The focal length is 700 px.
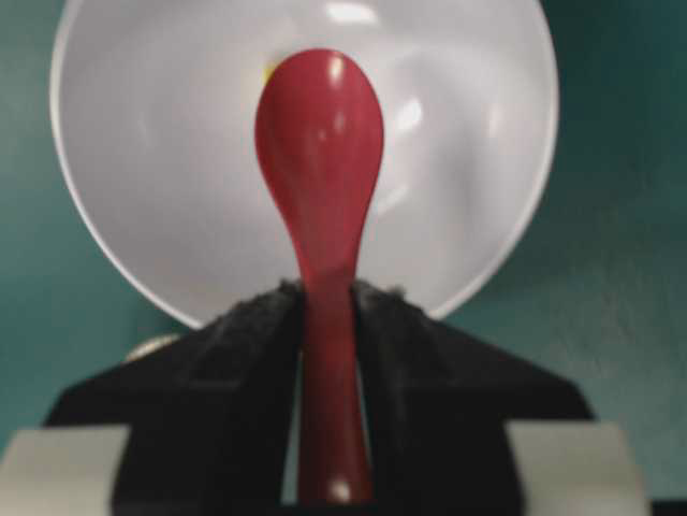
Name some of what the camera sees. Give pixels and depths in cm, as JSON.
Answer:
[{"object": "glossy red-pink soup spoon", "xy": [323, 215], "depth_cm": 17.2}]

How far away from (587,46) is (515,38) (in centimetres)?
5.8

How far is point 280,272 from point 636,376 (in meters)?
0.160

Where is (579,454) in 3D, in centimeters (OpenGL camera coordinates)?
(2.6, -2.0, -7.4)

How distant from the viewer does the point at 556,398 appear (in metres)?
0.083

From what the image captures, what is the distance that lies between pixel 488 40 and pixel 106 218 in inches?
5.58

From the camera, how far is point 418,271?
0.810ft

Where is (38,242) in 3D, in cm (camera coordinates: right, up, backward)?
(-13.4, 1.1, -31.0)

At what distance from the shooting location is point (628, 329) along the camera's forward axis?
29.3 cm

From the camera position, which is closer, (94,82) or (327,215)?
(327,215)

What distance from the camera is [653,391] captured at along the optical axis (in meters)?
0.299

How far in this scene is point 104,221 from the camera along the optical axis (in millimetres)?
233

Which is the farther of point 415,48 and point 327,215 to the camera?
point 415,48

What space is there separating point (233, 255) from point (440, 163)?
84 millimetres

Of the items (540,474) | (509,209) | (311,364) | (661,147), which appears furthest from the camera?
(661,147)

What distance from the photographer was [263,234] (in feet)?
0.877

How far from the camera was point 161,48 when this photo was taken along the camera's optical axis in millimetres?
250

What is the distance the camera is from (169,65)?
25.3 cm
